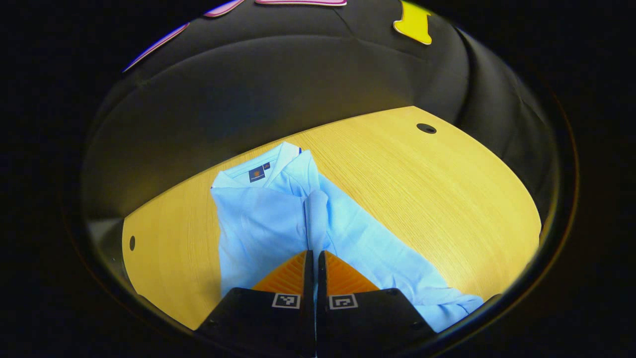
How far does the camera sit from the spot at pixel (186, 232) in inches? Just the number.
7.4

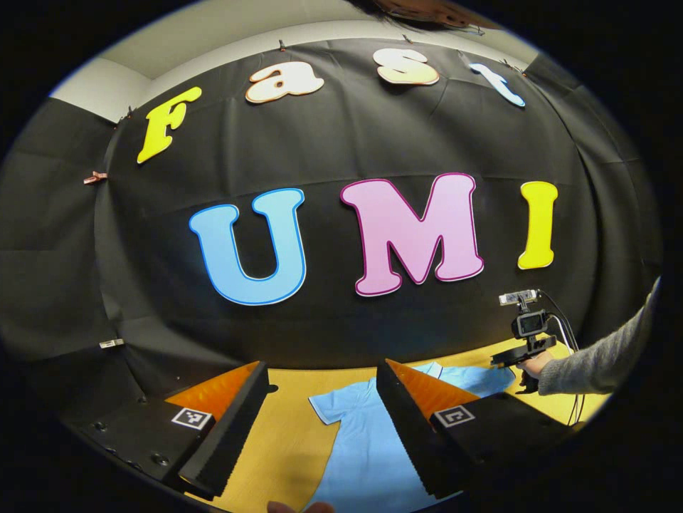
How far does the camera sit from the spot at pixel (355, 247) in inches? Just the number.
21.8

